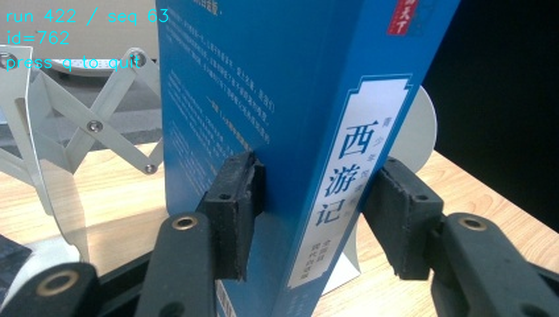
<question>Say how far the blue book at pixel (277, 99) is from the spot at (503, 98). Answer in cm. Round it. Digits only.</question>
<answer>107</answer>
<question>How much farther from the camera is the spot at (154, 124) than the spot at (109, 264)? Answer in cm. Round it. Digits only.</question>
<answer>127</answer>
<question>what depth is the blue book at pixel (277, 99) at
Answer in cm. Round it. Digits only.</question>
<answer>7</answer>
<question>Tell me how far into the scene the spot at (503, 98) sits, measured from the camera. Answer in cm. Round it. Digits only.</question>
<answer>87</answer>
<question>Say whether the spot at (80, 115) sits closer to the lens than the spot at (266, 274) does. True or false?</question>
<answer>false</answer>
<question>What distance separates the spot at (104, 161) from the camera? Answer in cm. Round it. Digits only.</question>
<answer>32</answer>
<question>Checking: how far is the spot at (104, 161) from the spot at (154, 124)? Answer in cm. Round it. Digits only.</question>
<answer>128</answer>
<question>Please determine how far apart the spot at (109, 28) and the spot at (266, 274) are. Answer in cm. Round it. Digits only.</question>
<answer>139</answer>
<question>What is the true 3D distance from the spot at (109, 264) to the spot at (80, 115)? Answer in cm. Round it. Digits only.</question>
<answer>12</answer>
